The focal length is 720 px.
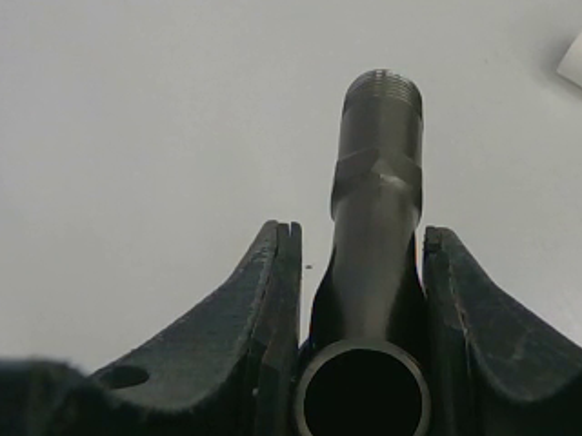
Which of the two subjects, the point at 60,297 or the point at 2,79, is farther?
the point at 2,79

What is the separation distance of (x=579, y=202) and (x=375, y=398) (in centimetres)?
31.1

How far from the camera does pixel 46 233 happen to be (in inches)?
15.36

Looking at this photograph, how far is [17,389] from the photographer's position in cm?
3.7

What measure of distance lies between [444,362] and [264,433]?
23 mm

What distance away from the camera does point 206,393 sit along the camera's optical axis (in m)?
0.067

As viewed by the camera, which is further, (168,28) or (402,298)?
(168,28)

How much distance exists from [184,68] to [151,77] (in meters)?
0.019

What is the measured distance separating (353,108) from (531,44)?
0.988ft

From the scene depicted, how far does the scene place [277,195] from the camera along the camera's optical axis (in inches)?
15.40

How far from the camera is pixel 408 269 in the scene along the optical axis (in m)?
0.127

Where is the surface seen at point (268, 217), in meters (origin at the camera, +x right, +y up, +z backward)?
(-0.011, 0.001, -0.387)

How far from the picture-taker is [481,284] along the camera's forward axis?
0.349 feet

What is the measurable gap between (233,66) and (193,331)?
0.347 meters

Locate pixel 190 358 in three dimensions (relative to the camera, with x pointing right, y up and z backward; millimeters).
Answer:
(-11, -16, -83)

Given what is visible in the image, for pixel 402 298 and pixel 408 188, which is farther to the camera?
pixel 408 188

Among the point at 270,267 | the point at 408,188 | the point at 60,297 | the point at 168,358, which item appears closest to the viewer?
the point at 168,358

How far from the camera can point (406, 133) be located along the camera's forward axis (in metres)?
0.154

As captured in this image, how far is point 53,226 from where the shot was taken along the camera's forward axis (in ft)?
1.284

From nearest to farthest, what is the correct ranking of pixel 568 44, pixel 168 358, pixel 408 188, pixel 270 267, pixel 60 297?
pixel 168 358 → pixel 270 267 → pixel 408 188 → pixel 60 297 → pixel 568 44

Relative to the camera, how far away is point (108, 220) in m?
0.391

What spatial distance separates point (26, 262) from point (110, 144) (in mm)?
75

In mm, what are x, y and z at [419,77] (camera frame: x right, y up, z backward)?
(76, 84, -415)
